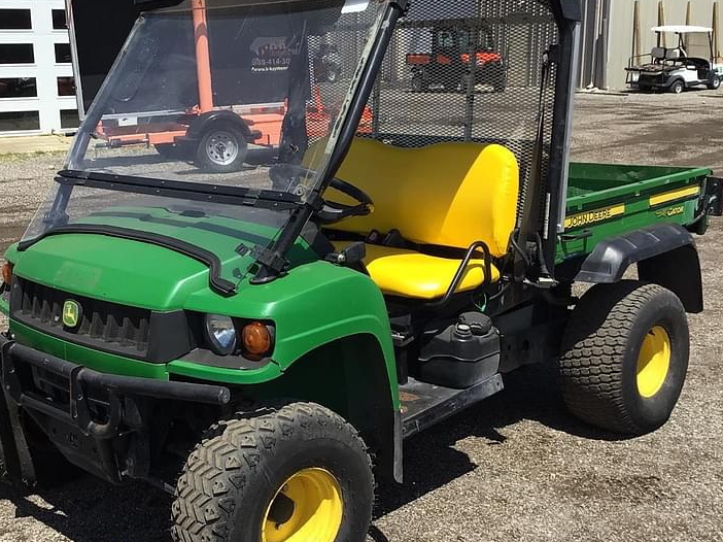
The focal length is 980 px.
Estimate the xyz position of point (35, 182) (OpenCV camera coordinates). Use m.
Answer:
(-4.14, -1.12, 12.29)

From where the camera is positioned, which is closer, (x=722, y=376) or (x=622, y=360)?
(x=622, y=360)

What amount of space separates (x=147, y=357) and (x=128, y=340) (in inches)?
4.9

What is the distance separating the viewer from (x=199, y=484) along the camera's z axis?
286cm

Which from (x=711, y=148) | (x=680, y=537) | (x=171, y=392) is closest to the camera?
(x=171, y=392)

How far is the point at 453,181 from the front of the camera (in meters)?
4.12

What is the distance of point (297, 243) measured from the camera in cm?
323

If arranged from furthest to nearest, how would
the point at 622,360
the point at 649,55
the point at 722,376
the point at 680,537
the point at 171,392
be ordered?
the point at 649,55, the point at 722,376, the point at 622,360, the point at 680,537, the point at 171,392

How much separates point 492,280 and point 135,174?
4.83ft

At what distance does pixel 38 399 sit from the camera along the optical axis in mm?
3302

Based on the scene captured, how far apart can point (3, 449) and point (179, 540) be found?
1091 mm

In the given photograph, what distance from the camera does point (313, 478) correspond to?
3.15 meters

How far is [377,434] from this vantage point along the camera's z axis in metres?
3.44

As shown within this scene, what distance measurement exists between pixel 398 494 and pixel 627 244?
5.12ft

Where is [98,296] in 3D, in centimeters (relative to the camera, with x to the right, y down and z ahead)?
(-83, 8, 306)

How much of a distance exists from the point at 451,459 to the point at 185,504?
1.74m

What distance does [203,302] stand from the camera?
2.96m

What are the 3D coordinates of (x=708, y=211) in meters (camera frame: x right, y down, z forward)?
(1.88, -0.32, 5.40)

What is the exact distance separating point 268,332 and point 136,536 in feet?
3.99

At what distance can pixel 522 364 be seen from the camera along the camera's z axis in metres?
4.47

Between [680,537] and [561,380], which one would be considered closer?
[680,537]

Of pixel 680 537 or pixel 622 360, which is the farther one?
pixel 622 360

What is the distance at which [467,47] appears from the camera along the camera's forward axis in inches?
173
